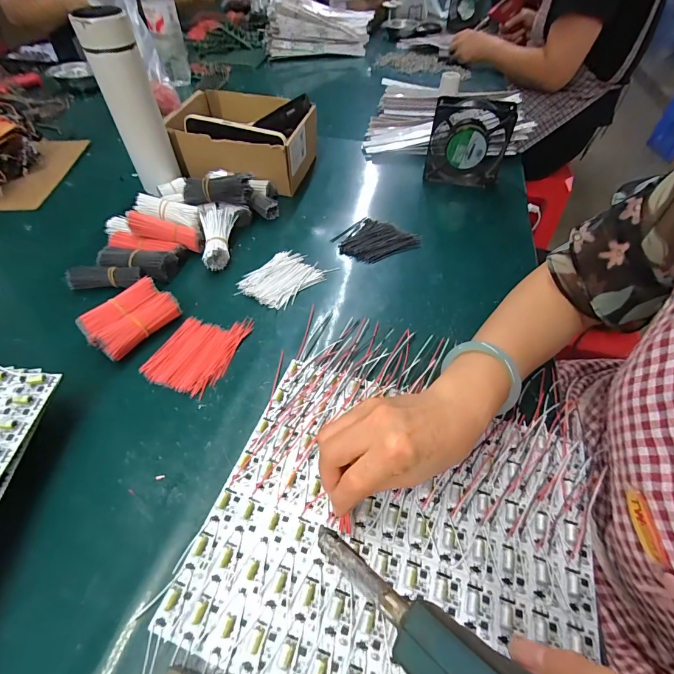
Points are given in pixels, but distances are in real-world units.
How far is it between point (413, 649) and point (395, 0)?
1.718 meters

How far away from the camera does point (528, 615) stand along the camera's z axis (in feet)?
0.825

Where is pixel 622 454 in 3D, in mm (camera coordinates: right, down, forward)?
(187, 77, 235)

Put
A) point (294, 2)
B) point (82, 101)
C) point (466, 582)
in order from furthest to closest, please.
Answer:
1. point (294, 2)
2. point (82, 101)
3. point (466, 582)

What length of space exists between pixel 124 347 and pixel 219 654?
28.6 cm

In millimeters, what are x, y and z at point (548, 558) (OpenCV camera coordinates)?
(162, 169, 274)

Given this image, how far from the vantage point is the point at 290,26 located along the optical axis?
1.052 m

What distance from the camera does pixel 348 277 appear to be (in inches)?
18.64

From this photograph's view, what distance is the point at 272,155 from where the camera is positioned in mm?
539

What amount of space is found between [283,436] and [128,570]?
0.487 feet

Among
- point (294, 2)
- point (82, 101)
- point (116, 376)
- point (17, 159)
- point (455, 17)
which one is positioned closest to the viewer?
point (116, 376)

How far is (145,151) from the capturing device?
540mm

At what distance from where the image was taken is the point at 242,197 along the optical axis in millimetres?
520

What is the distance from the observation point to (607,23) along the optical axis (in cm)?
80.3

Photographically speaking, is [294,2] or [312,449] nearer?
[312,449]

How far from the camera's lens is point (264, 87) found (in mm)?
1103

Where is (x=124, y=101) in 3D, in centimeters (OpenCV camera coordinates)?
(-29.0, -32.1, 49.0)

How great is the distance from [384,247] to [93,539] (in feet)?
1.456

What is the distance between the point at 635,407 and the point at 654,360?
3.2 centimetres

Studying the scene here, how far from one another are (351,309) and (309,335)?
0.064 metres

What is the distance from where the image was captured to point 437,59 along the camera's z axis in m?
1.029

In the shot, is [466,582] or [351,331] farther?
[351,331]

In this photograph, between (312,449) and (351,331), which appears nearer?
(312,449)
